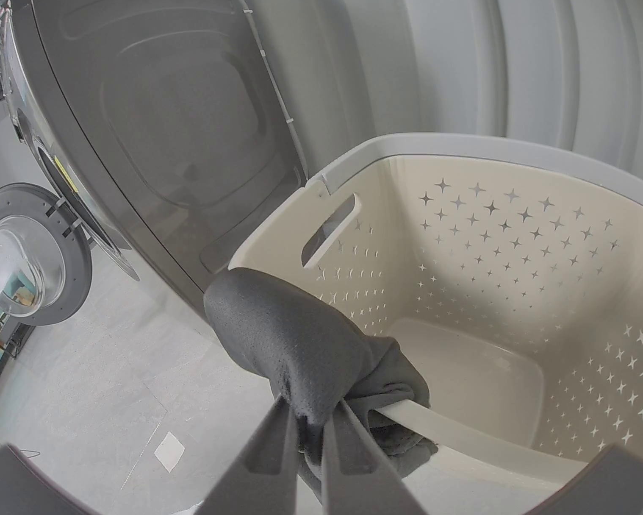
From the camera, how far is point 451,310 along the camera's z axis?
36.2 cm

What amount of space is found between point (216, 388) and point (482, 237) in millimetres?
587

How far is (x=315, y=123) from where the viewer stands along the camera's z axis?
0.543m

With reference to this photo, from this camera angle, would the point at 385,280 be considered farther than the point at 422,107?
No

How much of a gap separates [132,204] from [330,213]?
22.9 cm

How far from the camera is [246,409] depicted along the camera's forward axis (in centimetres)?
37.7

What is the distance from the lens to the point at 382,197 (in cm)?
27.5

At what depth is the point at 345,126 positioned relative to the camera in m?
0.561

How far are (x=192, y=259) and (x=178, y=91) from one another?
0.239 m

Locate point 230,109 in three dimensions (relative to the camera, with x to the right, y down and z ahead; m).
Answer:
(-0.143, -0.245, 0.304)

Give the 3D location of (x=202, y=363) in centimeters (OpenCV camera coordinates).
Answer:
(-31.0, 27.4, 48.7)

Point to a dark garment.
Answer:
(295, 348)

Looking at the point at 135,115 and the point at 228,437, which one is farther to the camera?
the point at 228,437

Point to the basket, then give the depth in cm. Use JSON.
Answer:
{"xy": [491, 147], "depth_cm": 19.0}

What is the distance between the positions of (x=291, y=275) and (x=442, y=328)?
37.2 cm

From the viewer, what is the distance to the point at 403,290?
0.395 meters

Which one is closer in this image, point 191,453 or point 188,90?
point 188,90

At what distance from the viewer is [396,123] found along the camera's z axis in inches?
18.68

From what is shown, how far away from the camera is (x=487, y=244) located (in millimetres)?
252
